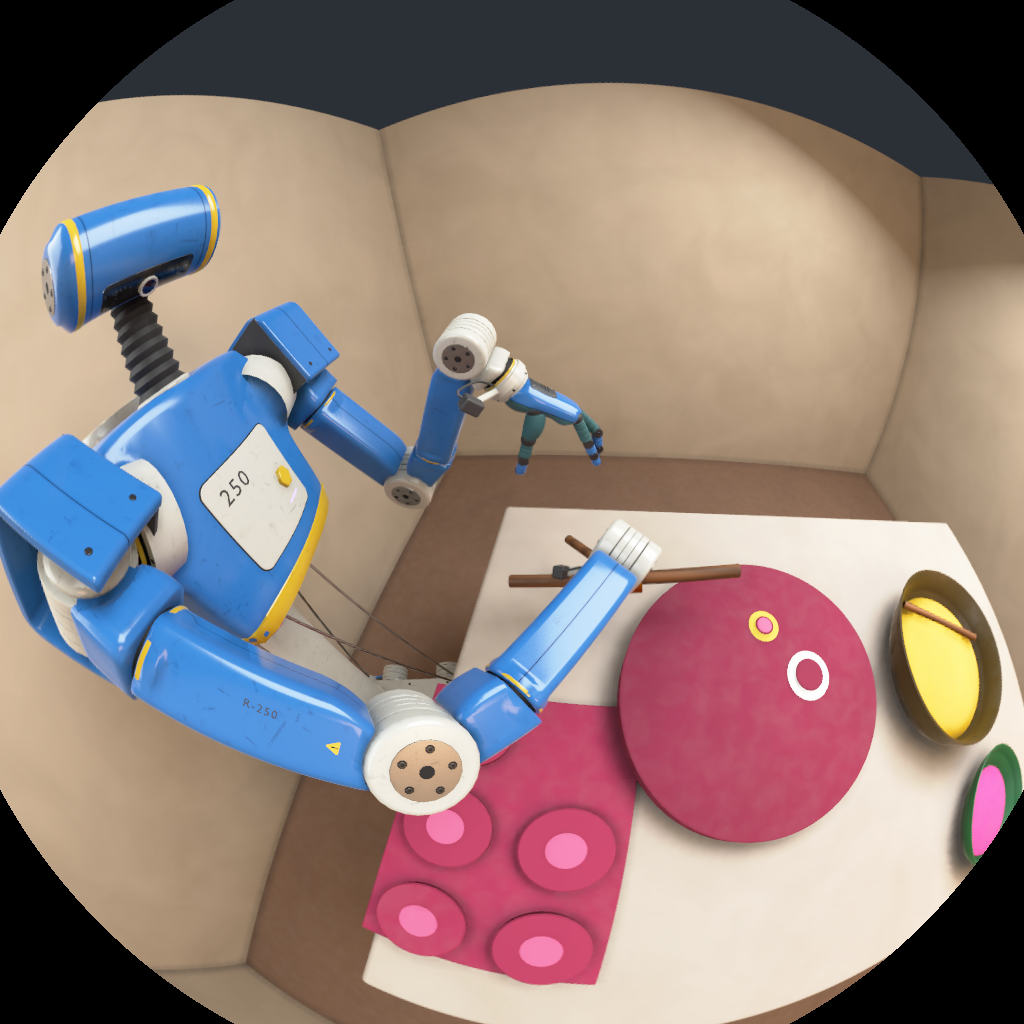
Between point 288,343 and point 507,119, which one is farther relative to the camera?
point 507,119

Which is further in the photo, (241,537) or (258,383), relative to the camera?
(258,383)

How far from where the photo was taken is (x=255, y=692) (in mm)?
173

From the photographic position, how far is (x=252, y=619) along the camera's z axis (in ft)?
1.029

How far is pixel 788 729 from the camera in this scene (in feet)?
1.316

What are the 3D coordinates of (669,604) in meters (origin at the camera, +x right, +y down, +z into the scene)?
(0.323, 0.190, 0.654)

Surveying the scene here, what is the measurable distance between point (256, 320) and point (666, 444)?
231.6 centimetres

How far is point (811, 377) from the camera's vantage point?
155.3 centimetres

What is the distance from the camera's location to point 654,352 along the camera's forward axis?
1.791 meters

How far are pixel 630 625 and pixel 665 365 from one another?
1725 mm

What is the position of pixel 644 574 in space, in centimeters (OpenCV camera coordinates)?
(15.1, 7.1, 37.6)

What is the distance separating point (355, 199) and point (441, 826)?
2.269m

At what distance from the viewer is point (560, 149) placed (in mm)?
1089

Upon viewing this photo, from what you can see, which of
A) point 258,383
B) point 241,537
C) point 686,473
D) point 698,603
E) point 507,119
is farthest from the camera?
point 686,473

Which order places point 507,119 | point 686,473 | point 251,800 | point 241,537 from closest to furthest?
point 241,537, point 251,800, point 507,119, point 686,473

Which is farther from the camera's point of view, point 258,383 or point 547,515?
point 547,515

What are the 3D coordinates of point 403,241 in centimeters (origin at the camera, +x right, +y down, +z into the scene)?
(-64.0, -159.6, 157.3)

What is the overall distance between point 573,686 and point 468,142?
237.6cm

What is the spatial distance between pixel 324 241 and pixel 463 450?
174.9 cm

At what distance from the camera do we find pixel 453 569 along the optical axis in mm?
1790

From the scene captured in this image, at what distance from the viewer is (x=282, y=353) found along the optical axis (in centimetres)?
39.0

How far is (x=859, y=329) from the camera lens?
47.39 inches

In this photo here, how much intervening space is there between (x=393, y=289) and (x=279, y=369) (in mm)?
1621
